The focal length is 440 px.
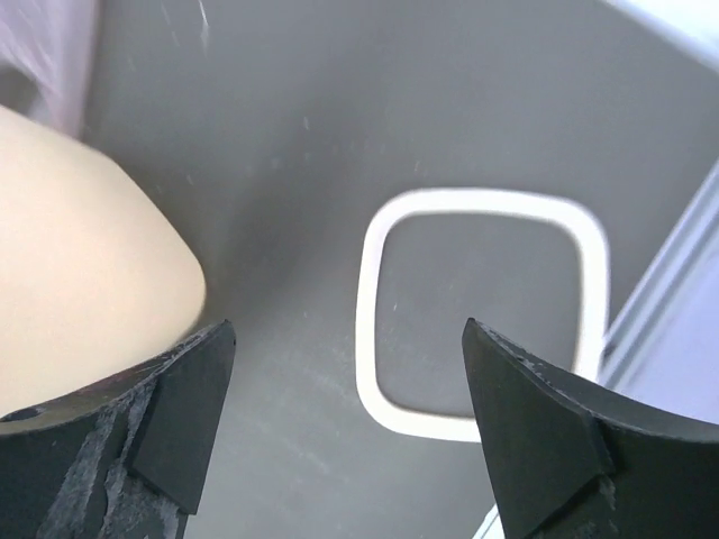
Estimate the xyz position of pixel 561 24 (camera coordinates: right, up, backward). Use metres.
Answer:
(0.167, 0.207, -0.361)

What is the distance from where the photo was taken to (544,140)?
1.201 ft

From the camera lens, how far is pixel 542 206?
14.40 inches

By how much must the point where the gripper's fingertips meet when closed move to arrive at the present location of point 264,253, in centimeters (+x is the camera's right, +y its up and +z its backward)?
(-7.6, 3.7, -22.2)

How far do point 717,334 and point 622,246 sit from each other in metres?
0.10

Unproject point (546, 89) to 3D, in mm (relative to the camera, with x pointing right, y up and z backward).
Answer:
(156, 153, -364)

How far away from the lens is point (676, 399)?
35.7cm

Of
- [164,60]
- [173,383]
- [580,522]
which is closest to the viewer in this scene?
[580,522]

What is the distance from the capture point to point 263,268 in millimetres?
372

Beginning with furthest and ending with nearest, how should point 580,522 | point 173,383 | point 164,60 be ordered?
point 164,60, point 173,383, point 580,522

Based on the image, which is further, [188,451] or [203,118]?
[203,118]

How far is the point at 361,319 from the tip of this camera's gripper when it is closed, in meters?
0.23

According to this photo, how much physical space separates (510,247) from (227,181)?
24.4cm

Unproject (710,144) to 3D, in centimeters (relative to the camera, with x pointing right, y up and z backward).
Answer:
(29.7, 10.9, -36.7)

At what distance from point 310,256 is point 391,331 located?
9.4cm

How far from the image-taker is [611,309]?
14.79 inches

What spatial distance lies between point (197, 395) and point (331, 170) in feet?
0.92

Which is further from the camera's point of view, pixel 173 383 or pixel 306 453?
pixel 306 453

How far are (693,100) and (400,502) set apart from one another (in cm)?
42.5

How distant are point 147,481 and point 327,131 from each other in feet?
1.05

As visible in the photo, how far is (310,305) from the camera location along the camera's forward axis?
0.37 m

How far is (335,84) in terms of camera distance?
363mm

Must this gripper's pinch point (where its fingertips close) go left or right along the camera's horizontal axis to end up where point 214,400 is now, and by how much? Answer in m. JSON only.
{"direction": "left", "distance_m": 0.039}

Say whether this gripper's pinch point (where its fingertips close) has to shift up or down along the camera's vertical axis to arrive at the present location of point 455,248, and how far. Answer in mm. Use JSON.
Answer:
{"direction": "up", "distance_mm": 41}

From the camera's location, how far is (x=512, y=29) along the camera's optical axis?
0.36m

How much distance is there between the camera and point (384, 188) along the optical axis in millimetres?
368

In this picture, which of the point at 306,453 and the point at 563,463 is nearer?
the point at 563,463
